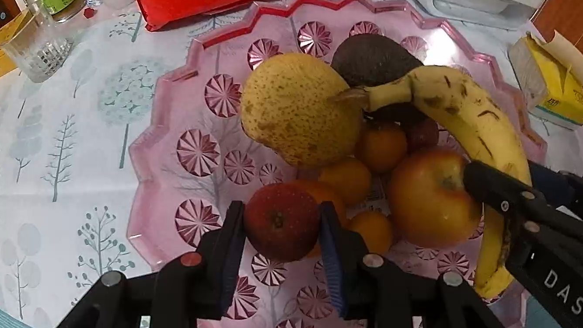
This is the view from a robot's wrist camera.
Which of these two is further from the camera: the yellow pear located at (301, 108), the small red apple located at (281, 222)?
The yellow pear
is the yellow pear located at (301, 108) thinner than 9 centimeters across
Yes
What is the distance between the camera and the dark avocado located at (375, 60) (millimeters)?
153 millimeters
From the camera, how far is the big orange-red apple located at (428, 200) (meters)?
0.127 meters
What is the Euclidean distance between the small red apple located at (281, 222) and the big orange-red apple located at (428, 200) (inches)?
3.3 inches
